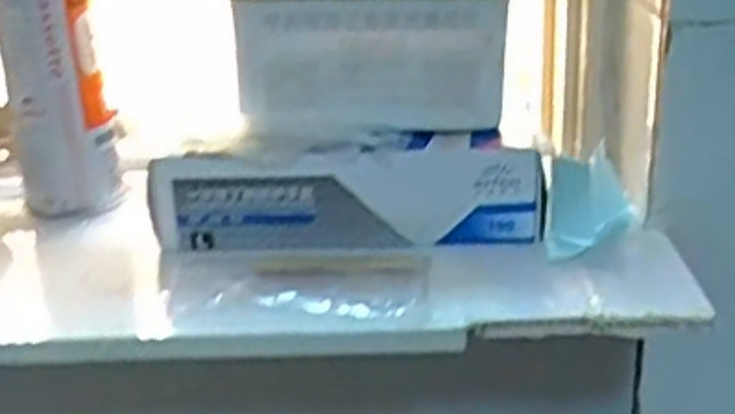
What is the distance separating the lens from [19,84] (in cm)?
64.6

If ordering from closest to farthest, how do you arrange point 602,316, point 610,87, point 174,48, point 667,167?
point 602,316, point 667,167, point 610,87, point 174,48

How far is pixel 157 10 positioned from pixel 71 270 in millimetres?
845

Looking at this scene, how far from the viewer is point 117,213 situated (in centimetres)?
67.2

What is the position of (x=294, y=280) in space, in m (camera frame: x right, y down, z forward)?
(-0.040, 0.040, 0.587)

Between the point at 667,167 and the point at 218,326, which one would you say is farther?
the point at 667,167

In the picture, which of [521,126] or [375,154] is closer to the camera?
[375,154]

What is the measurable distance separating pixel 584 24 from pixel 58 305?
1.239 ft

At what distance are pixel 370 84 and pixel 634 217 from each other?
0.18m

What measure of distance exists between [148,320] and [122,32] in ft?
3.01

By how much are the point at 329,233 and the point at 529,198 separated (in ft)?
0.38

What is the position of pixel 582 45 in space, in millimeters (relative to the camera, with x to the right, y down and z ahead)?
(136, -102, 688)

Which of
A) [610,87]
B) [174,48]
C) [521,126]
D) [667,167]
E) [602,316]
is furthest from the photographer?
[174,48]

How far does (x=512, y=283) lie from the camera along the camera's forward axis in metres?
0.58

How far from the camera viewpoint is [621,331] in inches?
21.53

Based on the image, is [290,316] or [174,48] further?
[174,48]

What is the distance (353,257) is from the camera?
0.61 metres

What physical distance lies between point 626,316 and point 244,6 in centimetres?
26.2

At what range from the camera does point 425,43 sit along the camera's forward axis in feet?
1.93

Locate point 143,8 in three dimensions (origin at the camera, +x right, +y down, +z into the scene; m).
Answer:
(-0.306, -0.271, 1.468)

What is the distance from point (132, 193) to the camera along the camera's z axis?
0.68 metres

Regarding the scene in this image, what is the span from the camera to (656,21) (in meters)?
0.60

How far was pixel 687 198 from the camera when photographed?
0.63 m
